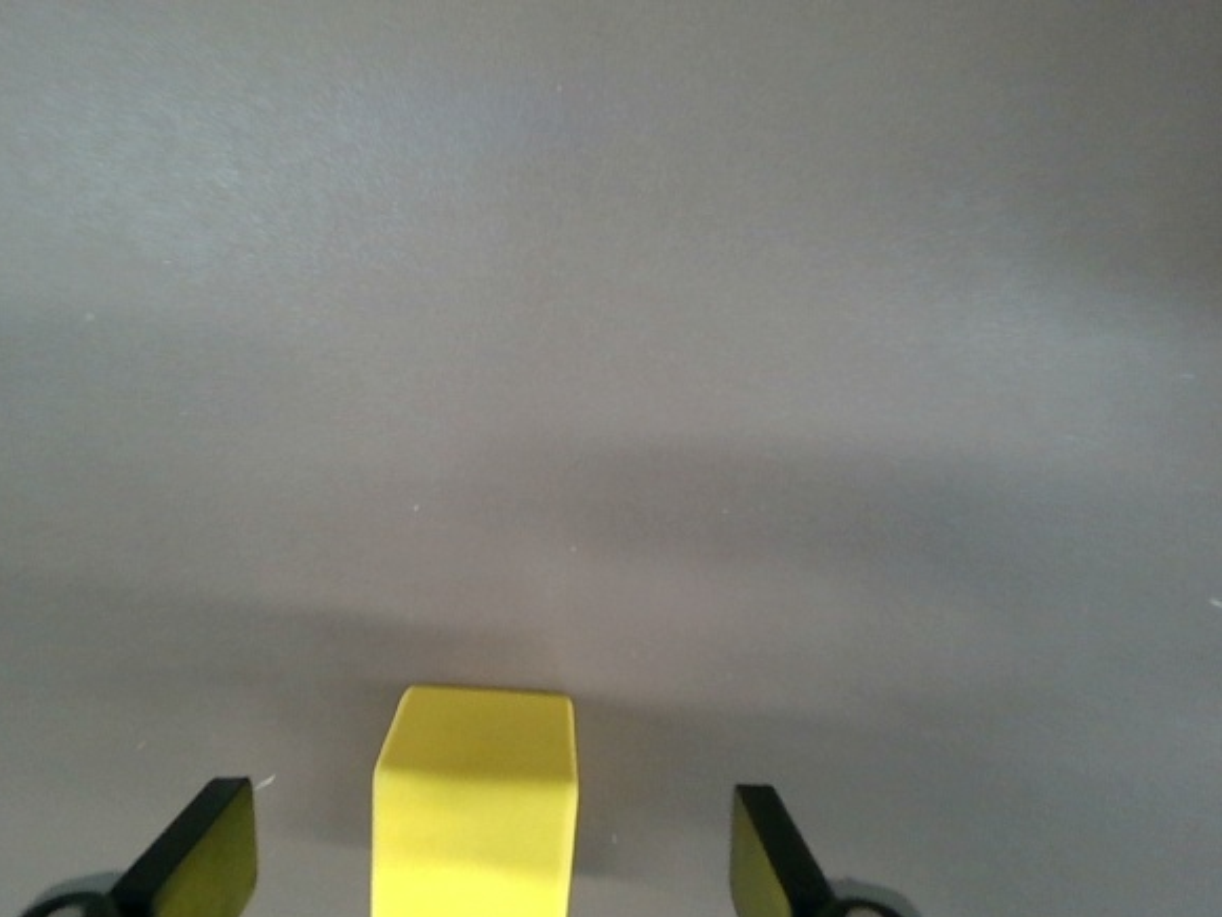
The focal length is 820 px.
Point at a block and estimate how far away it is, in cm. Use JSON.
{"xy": [476, 821], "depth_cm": 19.8}
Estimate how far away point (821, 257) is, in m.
0.212
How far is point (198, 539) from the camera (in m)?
0.232
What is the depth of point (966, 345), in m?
0.216
